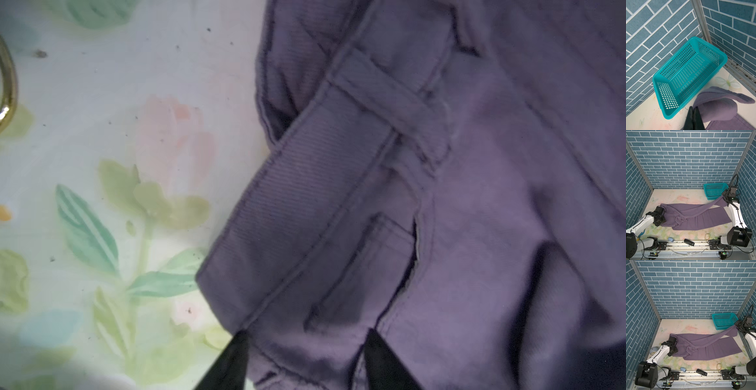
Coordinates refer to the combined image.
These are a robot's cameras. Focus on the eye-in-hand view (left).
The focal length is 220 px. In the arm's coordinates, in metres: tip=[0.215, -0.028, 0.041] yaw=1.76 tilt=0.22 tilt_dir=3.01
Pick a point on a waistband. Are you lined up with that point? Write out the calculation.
Waistband: pixel (305, 188)
Going straight down, the gripper lands at: (303, 329)
Gap right in the image ≈ 0.001 m
Gap up in the image ≈ 0.058 m
Image right, in the arm's axes = (cos(yaw), sin(yaw)) = (cos(1.76), sin(1.76)) = (-0.188, 0.982)
Image up, in the arm's axes = (-sin(yaw), cos(yaw)) = (-0.982, -0.188)
Move = gap right · image right + gap up · image up = 0.001 · (-0.188, 0.982) + 0.058 · (-0.982, -0.188) = (-0.057, -0.010) m
New position = tip + move = (0.215, -0.028) + (-0.057, -0.010) = (0.158, -0.038) m
Distance to move = √((-0.057)² + (-0.010)²) = 0.058 m
Lined up (within 0.02 m)? 0.058 ≥ 0.02, so no
